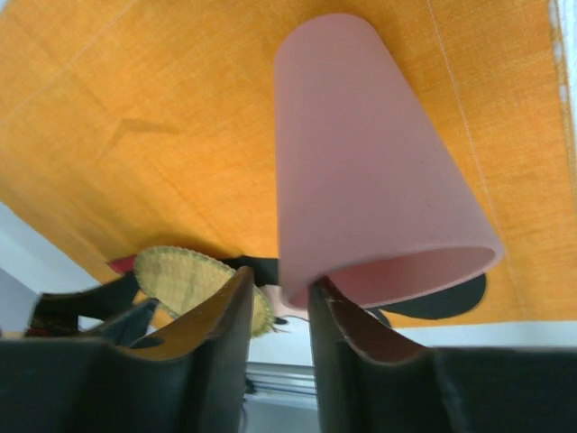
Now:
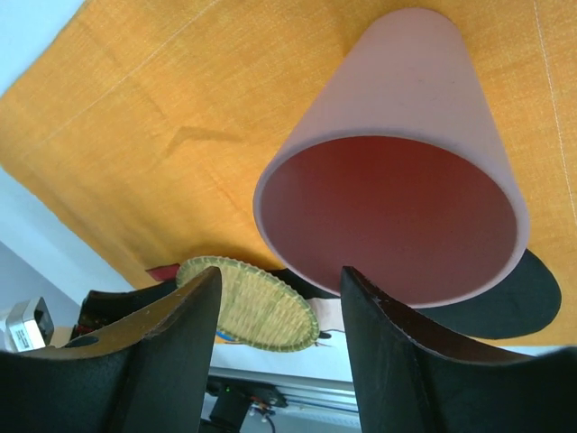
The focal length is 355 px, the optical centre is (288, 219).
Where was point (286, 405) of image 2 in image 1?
[255, 391]
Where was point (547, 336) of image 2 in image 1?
[479, 313]
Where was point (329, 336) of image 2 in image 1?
[286, 321]
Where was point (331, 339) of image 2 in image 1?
[288, 325]
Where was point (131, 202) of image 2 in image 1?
[83, 194]
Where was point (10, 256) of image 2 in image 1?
out of view
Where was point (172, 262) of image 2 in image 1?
[130, 253]
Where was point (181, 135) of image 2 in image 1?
[123, 127]
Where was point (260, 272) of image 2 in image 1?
[211, 261]
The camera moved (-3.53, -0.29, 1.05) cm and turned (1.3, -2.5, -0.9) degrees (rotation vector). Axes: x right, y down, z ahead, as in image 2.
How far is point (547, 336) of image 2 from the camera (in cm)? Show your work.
Same point in image 1: (479, 313)
Lens distortion: small
With the camera's turn undone = (479, 313) rotated by (-1.3, 2.5, 0.9) degrees = (499, 327)
Shift in x = 499 - 547 = -48 px
Pixels from centre = 499 - 288 = 211 px
Depth = (focal length * move right - pixels from centre * move ahead) / shift = (355 * (-3.53) - 211 * 1.05) / (-48) = (-1253.15 - 221.55) / (-48) = -1474.7 / (-48) = 30.7 cm
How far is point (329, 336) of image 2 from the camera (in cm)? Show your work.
Same point in image 1: (286, 321)
Lens distortion: small
With the camera's turn undone = (286, 321) rotated by (-1.3, 2.5, 0.9) degrees = (300, 330)
Shift in x = 300 - 329 = -29 px
Pixels from centre = 300 - 288 = 12 px
Depth = (focal length * move right - pixels from centre * move ahead) / shift = (355 * (-3.53) - 12 * 1.05) / (-29) = (-1253.15 - 12.6) / (-29) = -1265.75 / (-29) = 43.6 cm
